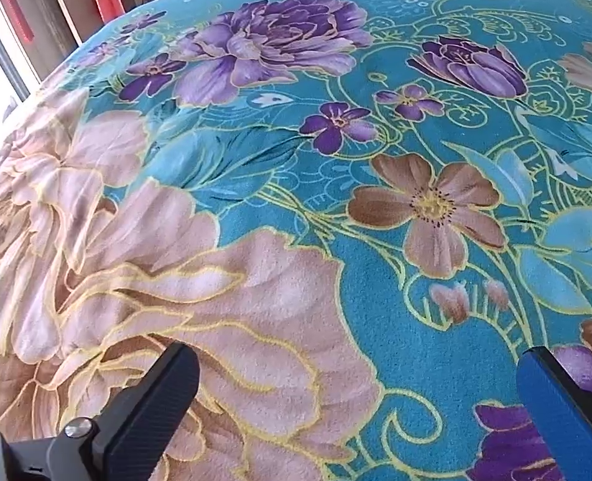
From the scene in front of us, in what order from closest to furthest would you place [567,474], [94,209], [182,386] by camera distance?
[567,474]
[182,386]
[94,209]

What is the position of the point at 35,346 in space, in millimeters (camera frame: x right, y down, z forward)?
(-153, 60, 177)

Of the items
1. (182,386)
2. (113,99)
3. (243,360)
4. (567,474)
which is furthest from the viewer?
(113,99)

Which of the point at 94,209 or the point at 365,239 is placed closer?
the point at 365,239

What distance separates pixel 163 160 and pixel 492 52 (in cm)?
26.2

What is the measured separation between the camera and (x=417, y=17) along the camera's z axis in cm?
29.2

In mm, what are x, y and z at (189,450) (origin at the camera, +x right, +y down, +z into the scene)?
(-45, 83, 133)

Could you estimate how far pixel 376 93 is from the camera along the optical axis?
235 mm

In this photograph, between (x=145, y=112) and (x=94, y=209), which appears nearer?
(x=94, y=209)

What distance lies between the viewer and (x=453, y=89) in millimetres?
228

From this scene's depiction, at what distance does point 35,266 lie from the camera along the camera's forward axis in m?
0.209

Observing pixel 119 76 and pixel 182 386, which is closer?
pixel 182 386

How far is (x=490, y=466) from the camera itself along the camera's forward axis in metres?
0.104

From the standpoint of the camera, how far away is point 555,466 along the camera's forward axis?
0.316 ft

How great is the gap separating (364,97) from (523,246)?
0.140m

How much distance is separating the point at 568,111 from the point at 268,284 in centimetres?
22.3

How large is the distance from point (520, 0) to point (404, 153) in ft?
0.940

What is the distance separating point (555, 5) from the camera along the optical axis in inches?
11.21

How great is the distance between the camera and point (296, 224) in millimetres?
181

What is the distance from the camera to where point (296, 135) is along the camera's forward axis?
21.9cm

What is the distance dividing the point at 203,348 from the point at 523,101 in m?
0.244

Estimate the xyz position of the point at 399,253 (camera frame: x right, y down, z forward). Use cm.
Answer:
(4.5, 0.6, 16.3)

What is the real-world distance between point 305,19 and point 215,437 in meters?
0.348
